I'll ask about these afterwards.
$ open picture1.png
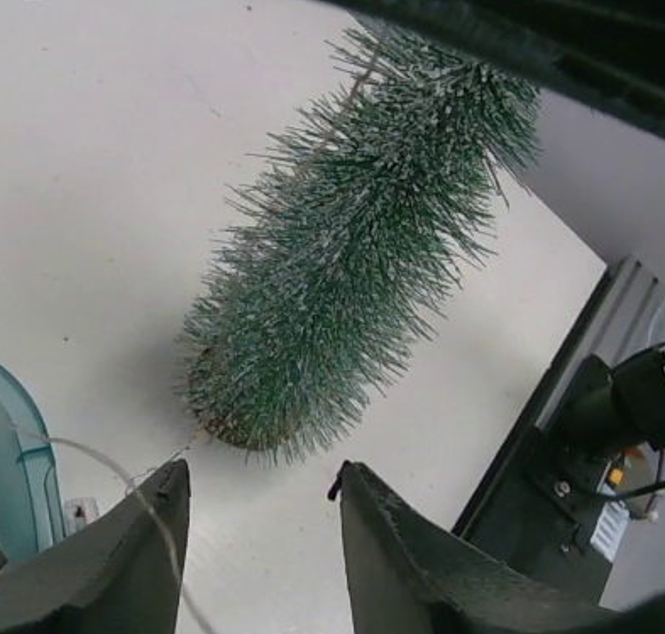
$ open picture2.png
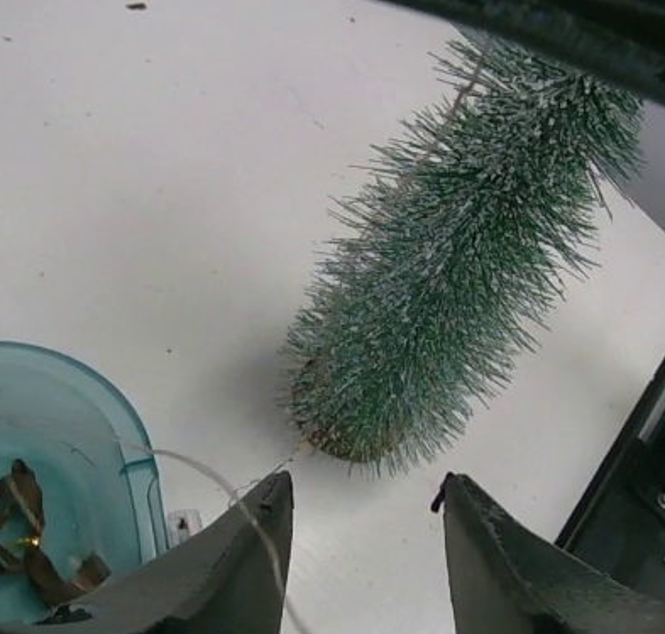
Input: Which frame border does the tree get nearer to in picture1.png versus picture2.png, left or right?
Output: left
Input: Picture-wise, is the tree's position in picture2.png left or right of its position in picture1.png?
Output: right
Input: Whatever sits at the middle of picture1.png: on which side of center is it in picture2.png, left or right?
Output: right
